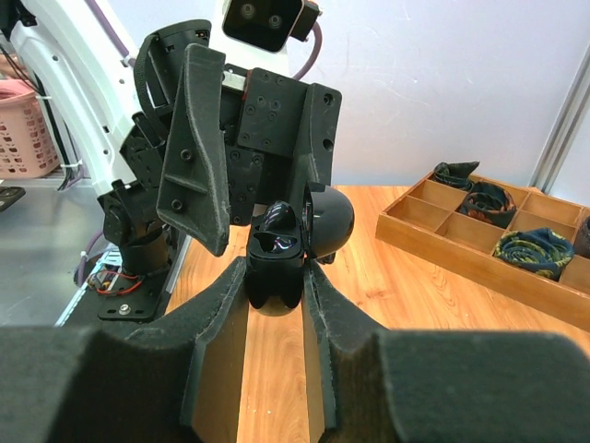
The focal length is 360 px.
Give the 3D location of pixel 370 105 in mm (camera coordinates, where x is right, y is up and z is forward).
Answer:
(154, 225, 709)

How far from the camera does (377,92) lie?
696 mm

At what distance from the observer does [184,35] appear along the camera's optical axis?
0.26 metres

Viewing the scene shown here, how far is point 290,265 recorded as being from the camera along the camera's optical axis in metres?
0.13

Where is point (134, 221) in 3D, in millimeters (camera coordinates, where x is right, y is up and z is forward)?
(-187, -3, 424)

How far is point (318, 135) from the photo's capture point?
21.8 cm

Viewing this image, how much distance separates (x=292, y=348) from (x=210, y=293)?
1.133ft

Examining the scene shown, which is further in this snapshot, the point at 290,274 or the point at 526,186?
the point at 526,186

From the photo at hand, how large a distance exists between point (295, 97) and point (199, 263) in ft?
1.23

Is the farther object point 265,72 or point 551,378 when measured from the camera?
point 265,72

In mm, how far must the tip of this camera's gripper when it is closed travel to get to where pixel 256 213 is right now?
97

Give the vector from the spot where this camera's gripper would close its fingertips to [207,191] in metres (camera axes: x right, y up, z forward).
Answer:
(-0.033, 0.033, 0.020)

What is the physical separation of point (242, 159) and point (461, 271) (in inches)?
16.96

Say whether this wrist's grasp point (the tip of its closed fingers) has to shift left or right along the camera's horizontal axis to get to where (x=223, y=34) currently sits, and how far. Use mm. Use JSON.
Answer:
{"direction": "left", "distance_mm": 37}

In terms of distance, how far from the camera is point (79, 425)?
0.113 feet

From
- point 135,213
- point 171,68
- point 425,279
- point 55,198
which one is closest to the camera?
point 171,68

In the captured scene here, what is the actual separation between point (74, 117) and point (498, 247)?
1.854 feet

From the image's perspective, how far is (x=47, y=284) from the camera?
495 millimetres

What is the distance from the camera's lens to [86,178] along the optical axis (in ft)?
2.47

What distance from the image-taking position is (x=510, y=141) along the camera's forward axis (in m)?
0.75

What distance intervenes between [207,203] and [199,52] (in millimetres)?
84

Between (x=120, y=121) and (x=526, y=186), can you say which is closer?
(x=120, y=121)

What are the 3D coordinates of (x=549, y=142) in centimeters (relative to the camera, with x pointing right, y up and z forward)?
(54.5, 16.2, 75.0)

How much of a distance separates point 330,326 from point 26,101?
84.0 cm

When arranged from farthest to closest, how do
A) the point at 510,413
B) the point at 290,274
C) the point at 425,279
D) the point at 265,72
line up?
the point at 425,279 > the point at 265,72 > the point at 290,274 > the point at 510,413

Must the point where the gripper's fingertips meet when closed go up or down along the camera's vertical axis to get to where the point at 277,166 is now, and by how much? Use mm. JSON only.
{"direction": "up", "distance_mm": 54}

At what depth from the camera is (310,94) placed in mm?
227
